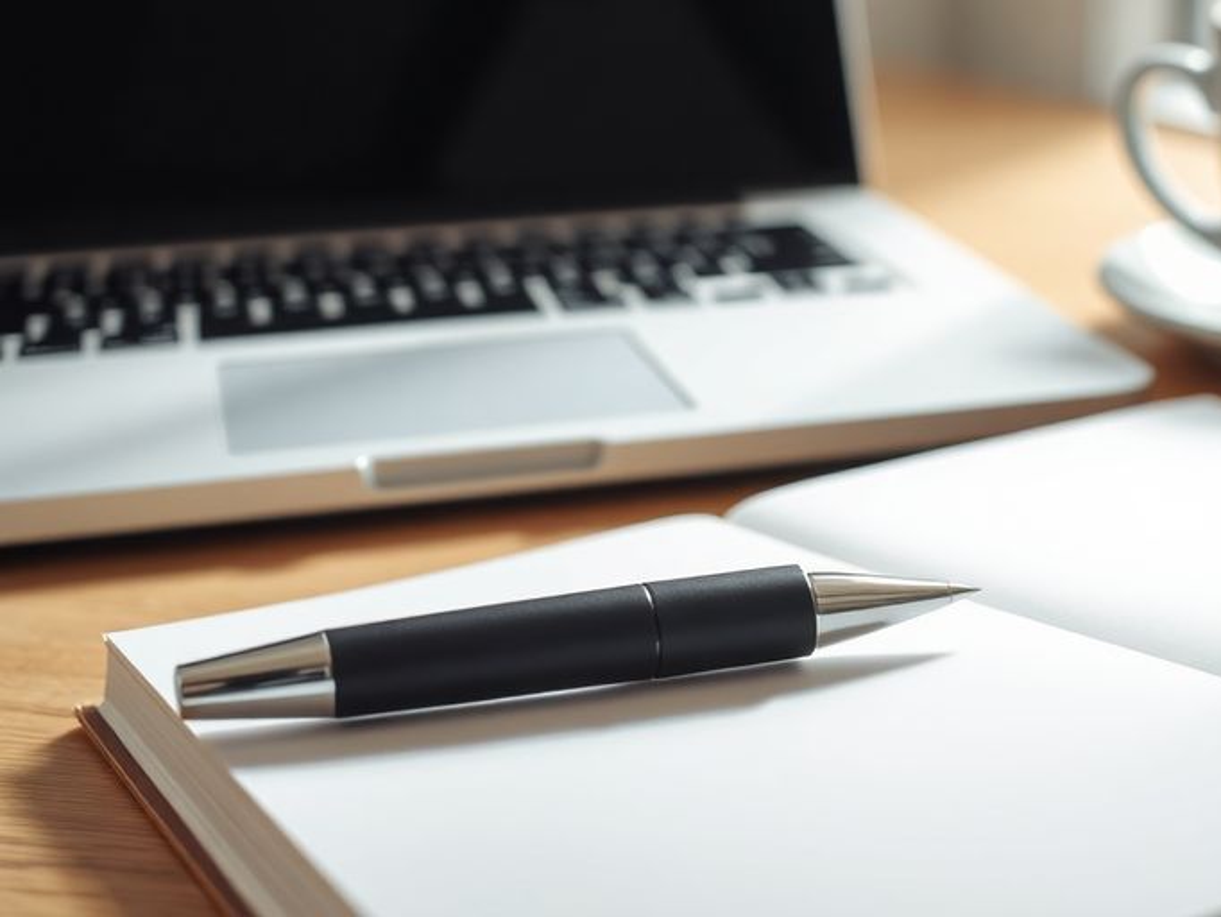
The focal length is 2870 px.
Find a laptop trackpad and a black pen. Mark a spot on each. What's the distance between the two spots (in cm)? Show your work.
Laptop trackpad: at (441, 389), depth ≈ 66.2 cm
Black pen: at (550, 642), depth ≈ 50.6 cm
Difference in the image plane ≈ 6.6 cm
Depth difference = 66.2 − 50.6 = 15.6 cm
Distance = √(difference in the image plane² + depth difference²) = √(6.6² + 15.6²) = 16.9 cm
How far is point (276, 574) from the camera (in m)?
0.61
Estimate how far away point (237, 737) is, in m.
0.50
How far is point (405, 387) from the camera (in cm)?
66.2
